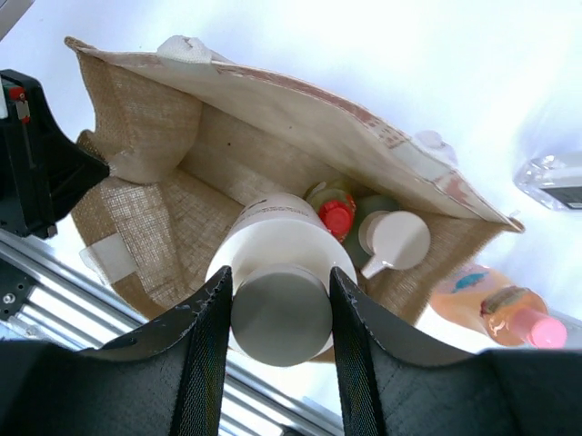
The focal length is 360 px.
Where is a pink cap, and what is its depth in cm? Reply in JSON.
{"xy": [536, 327], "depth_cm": 29.9}
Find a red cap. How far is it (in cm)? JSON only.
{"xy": [336, 213], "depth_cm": 29.4}
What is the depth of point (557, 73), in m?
0.490
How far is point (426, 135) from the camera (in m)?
0.244
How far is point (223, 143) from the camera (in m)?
0.489
